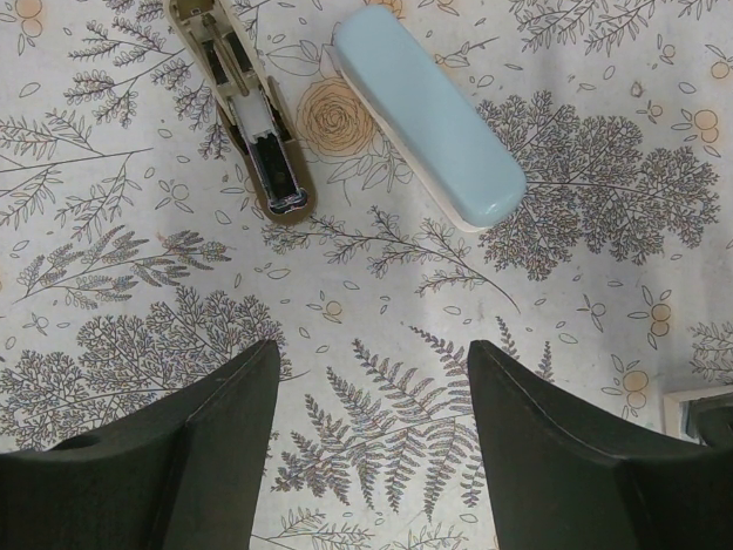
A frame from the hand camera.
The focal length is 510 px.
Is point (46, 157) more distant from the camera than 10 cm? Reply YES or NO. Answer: YES
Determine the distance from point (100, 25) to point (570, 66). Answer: around 22.8 cm
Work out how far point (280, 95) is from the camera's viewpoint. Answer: around 24.6 cm
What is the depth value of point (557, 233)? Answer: around 24.5 cm
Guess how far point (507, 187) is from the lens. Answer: around 19.0 cm
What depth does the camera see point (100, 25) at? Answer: around 24.7 cm
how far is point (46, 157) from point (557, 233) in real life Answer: around 25.5 cm
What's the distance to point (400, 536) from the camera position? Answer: around 25.9 cm
